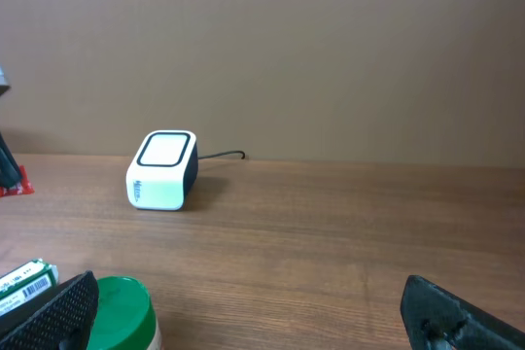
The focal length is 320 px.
Q1. If the photo were rotated 90 degrees clockwise, would the green-lidded jar at <126, 330> appear above or below the barcode at <42, 282>?
A1. below

Q2. Counting items across the picture from one side, which side, right or left, should you count from for the barcode at <42, 282> to be counted before the green-lidded jar at <126, 330>?
A2. left

Q3. If the arm drove the camera straight at either of the barcode at <42, 282> or the green-lidded jar at <126, 330> at the same speed, which would leave less time to stop before impact?
A3. the green-lidded jar

Q4. If a second camera were placed far out along the first camera's view direction, facing back at it, which object would it see as more distant, the barcode at <42, 282> or the green-lidded jar at <126, 330>?
A4. the green-lidded jar

